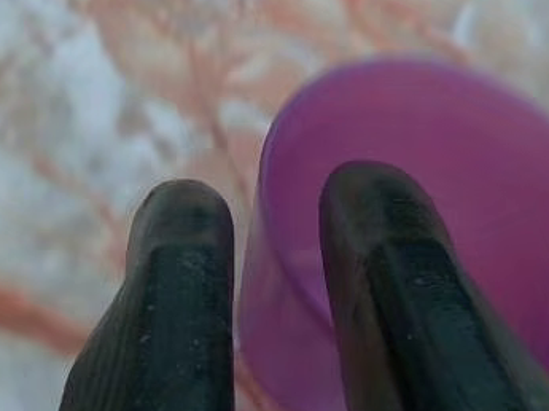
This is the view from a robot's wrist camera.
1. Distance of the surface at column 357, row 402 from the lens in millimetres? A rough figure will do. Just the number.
79
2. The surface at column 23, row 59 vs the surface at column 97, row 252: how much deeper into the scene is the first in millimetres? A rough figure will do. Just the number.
32
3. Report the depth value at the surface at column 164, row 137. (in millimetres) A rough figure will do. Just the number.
222
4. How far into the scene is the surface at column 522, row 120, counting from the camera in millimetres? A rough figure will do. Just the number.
140
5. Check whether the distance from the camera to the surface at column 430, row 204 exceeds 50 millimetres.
yes
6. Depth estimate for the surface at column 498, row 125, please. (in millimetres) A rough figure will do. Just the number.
142
